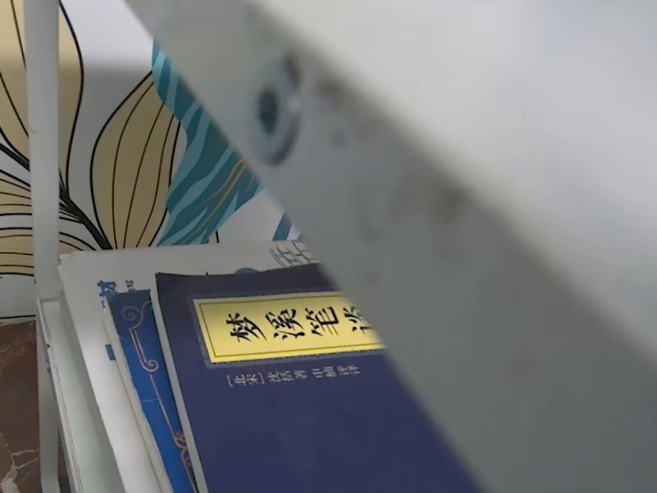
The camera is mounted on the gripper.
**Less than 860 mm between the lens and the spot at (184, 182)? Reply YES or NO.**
YES

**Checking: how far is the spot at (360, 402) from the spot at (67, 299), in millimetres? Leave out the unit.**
129

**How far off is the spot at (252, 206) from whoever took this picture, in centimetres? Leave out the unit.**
57.5

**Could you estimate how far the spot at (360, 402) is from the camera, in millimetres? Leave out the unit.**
215

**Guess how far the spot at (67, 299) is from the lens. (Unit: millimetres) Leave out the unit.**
213

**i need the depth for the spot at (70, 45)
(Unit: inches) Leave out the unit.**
14.5

